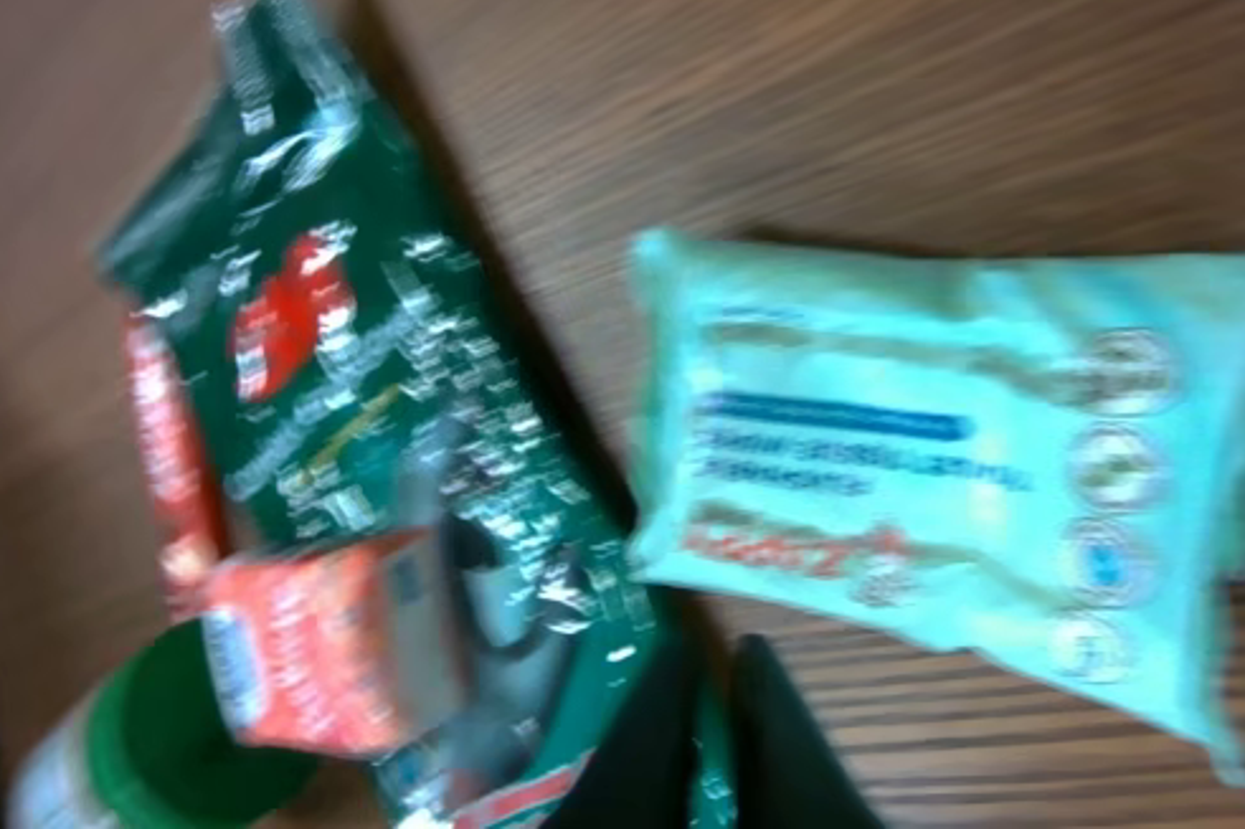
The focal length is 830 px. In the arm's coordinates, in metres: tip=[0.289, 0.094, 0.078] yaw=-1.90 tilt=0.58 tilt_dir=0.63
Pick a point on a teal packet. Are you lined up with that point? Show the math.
Teal packet: pixel (962, 439)
Spot straight below the gripper: (883, 524)
Gap right in the image ~ 0.014 m
Gap up in the image ~ 0.017 m
Image right, in the arm's axes = (cos(yaw), sin(yaw)) = (cos(-1.90), sin(-1.90)) = (-0.323, -0.946)
Image up, in the arm's axes = (-sin(yaw), cos(yaw)) = (0.946, -0.323)
Move = gap right * image right + gap up * image up = 0.014 * (-0.323, -0.946) + 0.017 * (0.946, -0.323) = (0.012, -0.019) m
New position = tip + move = (0.289, 0.094) + (0.012, -0.019) = (0.301, 0.075) m
Length of the move = sqrt(0.012**2 + (-0.019)**2) = 0.022 m
Lined up (within 0.02 m)? 0.022 >= 0.02, so no
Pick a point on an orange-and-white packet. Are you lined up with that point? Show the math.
Orange-and-white packet: pixel (335, 673)
Spot straight below the gripper: (883, 524)
Gap right in the image ~ -0.140 m
Gap up in the image ~ -0.057 m
Image right, in the arm's axes = (cos(yaw), sin(yaw)) = (cos(-1.90), sin(-1.90)) = (-0.323, -0.946)
Image up, in the arm's axes = (-sin(yaw), cos(yaw)) = (0.946, -0.323)
Move = gap right * image right + gap up * image up = -0.140 * (-0.323, -0.946) + (-0.057) * (0.946, -0.323) = (-0.009, 0.151) m
New position = tip + move = (0.289, 0.094) + (-0.009, 0.151) = (0.280, 0.245) m
Length of the move = sqrt((-0.009)**2 + 0.151**2) = 0.151 m
Lined up (within 0.02 m)? 0.151 >= 0.02, so no
